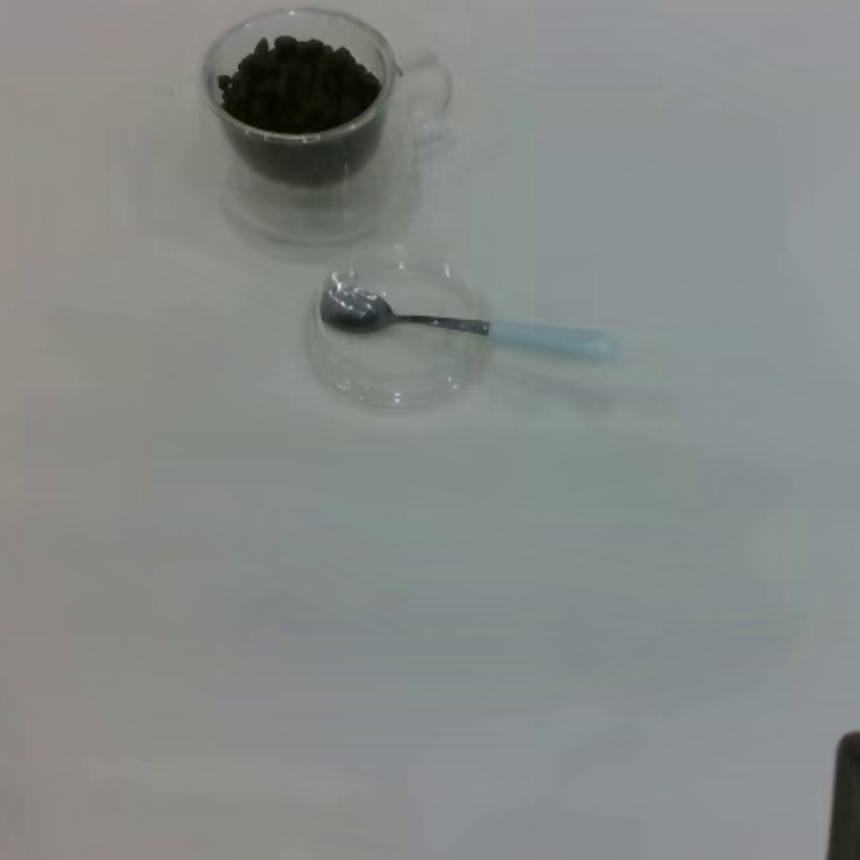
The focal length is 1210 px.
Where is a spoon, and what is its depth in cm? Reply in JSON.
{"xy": [350, 308], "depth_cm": 56.3}
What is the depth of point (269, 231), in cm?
59.1
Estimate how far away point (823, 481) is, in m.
0.533
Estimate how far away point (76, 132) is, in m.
0.615
